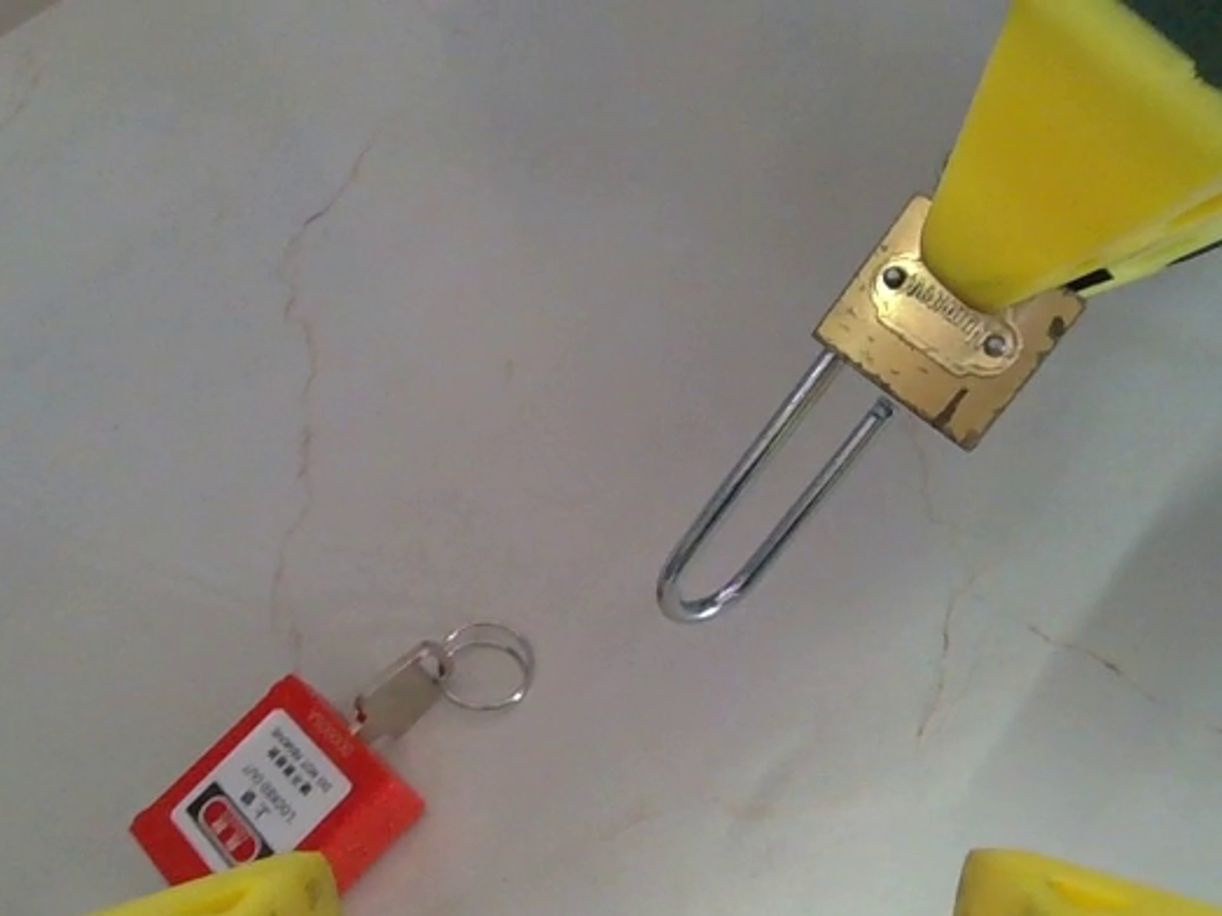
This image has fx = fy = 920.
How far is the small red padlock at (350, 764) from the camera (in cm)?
19.9
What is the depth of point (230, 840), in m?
0.183
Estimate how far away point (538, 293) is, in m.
0.277
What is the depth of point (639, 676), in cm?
21.0
